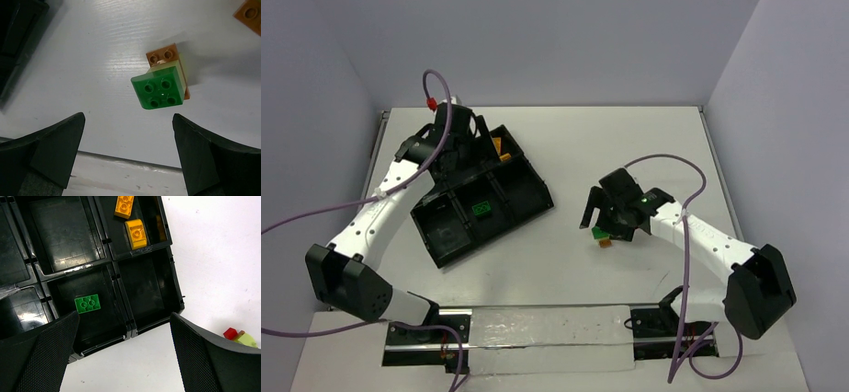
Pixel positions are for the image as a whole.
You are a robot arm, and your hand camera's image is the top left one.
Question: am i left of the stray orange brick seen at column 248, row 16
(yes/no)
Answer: yes

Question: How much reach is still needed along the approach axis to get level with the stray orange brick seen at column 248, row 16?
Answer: 52 mm

